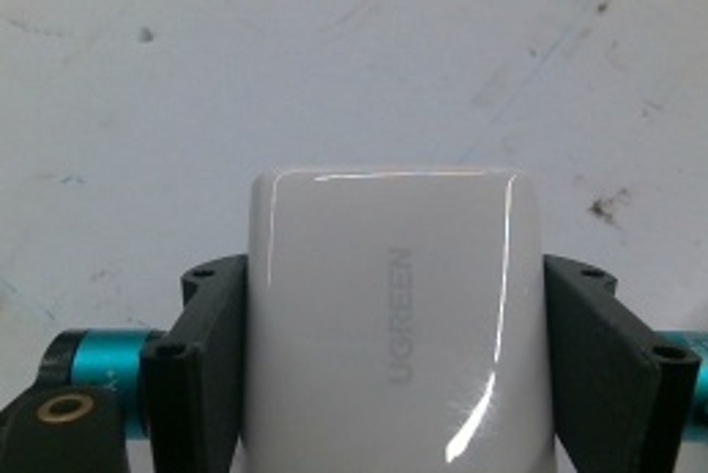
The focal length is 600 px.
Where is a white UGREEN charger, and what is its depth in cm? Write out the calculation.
Pixel: (400, 397)
Endpoints: (250, 326), (545, 326)
Span in the image = 545 - 250 = 295 px
True span ≈ 4.7 cm
Depth = focal length × true span / span in the image = 600 × 4.7 / 295 = 9.6 cm
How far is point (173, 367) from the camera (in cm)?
7.2
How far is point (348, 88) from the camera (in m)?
0.186
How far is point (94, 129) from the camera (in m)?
0.187
